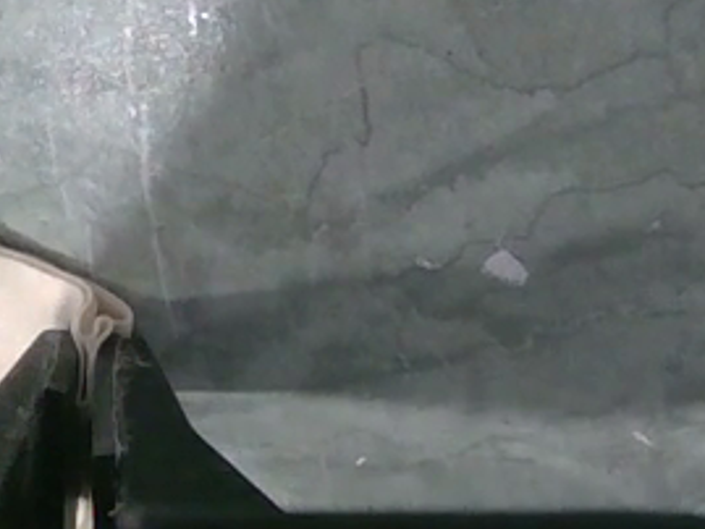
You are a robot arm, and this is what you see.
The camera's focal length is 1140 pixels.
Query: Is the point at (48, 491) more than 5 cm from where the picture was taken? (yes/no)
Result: yes
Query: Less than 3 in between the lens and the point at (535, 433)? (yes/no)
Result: no
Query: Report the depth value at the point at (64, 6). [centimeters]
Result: 11.6 cm
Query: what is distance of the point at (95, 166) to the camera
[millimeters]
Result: 129 mm
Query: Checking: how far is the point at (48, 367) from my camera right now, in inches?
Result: 5.0 in
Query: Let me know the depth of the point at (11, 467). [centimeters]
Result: 9.4 cm
